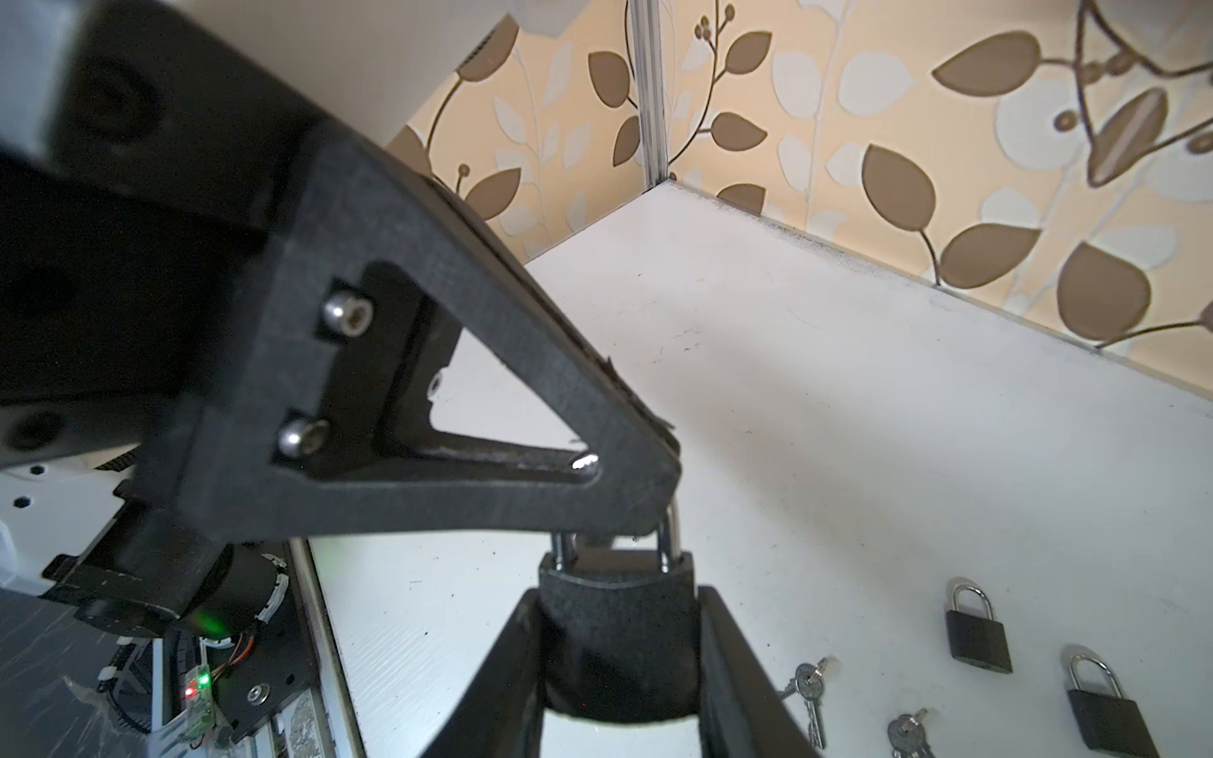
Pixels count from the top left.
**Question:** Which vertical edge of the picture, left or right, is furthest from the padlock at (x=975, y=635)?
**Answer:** left

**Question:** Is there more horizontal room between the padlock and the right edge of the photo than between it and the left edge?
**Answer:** no

